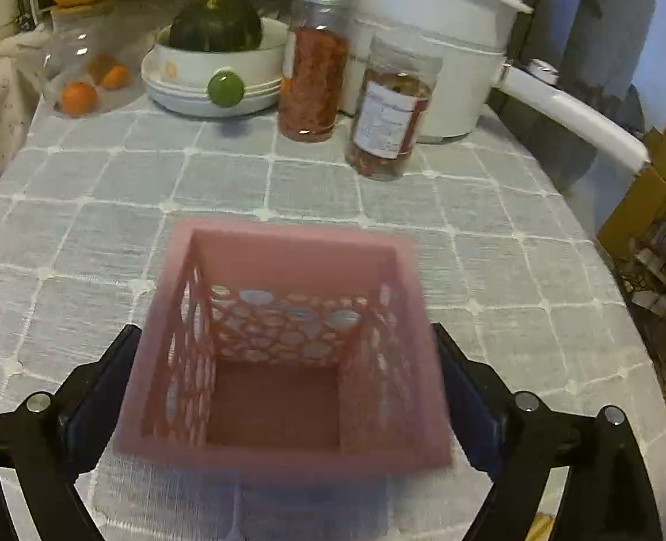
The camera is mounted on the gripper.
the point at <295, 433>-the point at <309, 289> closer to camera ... the point at <309, 289>
